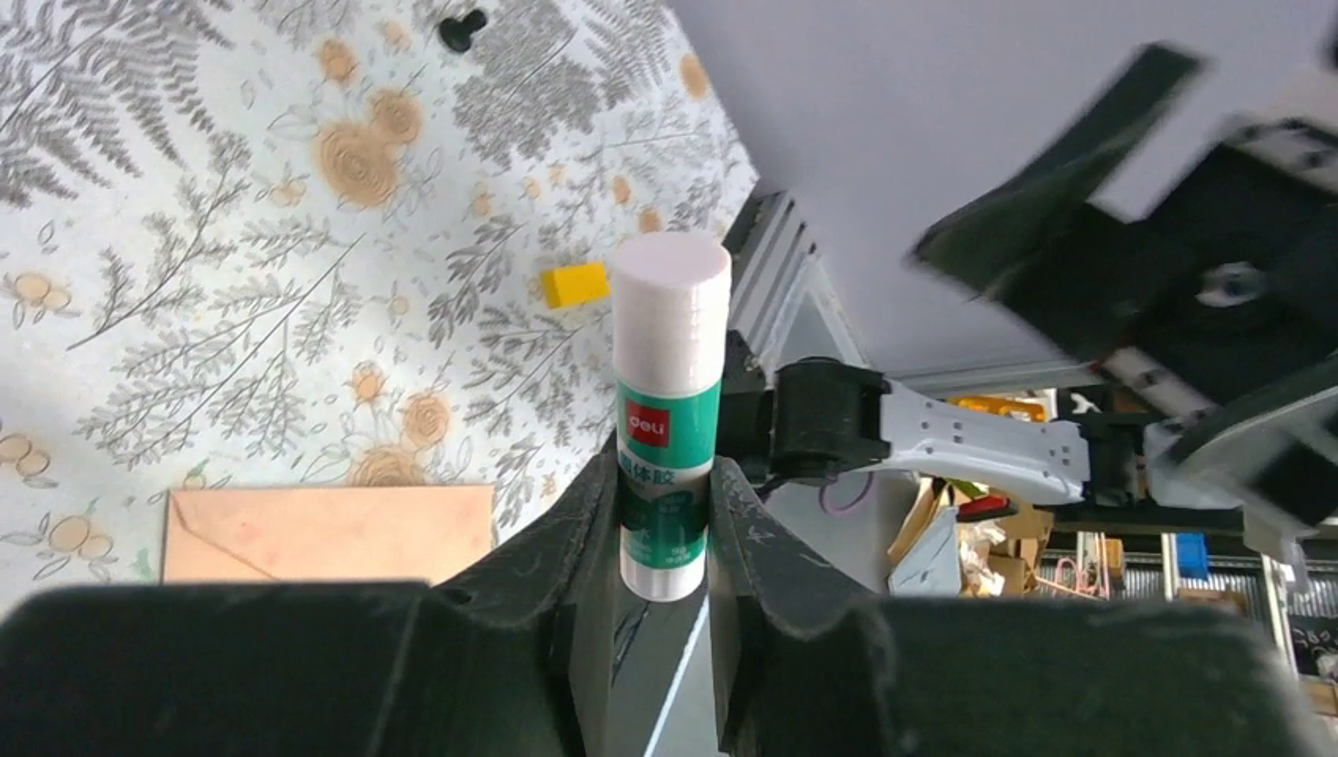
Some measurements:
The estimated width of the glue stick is 1.8 cm.
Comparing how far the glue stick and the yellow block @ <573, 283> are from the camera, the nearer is the glue stick.
